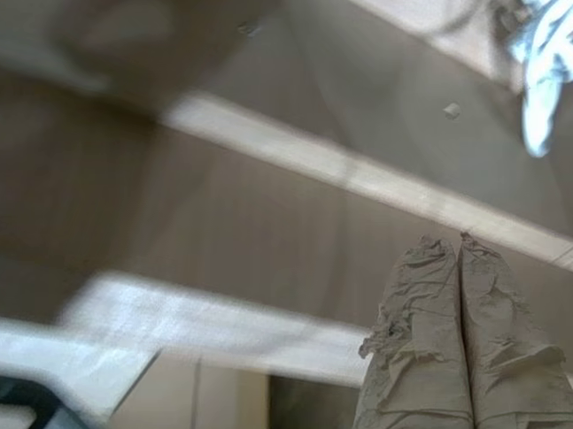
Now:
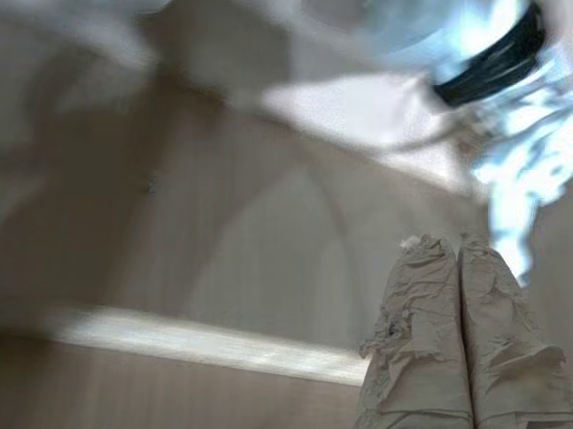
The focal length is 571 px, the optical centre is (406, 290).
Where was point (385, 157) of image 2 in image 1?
[434, 40]
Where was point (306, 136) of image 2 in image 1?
[369, 12]
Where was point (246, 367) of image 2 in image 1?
[322, 180]
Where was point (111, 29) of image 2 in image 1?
out of view
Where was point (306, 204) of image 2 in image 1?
[369, 65]
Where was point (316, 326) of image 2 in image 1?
[377, 155]
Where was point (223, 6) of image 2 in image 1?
out of view
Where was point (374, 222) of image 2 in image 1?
[423, 88]
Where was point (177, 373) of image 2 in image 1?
[271, 174]
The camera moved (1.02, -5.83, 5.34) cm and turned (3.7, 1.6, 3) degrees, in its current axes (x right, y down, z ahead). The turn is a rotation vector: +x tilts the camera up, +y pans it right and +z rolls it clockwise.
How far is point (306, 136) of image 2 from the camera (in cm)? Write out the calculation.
In image 1: (369, 12)
Lens distortion: small
Without the rotation = (369, 12) rotated by (-3.7, -1.6, -3) degrees = (341, 58)
Shift in y = 58 - 136 = -78 px
Pixels from centre = 58 - 290 = -232 px
Depth = (focal length * move down - pixels from centre * move ahead) / shift = (571 * (-5.83) - (-232) * 5.34) / (-78) = (-3328.93 - (-1238.88)) / (-78) = -2090.05 / (-78) = 26.8 cm
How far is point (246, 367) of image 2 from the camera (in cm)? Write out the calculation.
In image 1: (322, 180)
Lens distortion: small
Without the rotation = (322, 180) rotated by (-3.7, -1.6, -3) degrees = (302, 222)
Shift in y = 222 - 367 = -145 px
Pixels from centre = 222 - 290 = -68 px
Depth = (focal length * move down - pixels from centre * move ahead) / shift = (571 * (-5.83) - (-68) * 5.34) / (-145) = (-3328.93 - (-363.12)) / (-145) = -2965.81 / (-145) = 20.5 cm
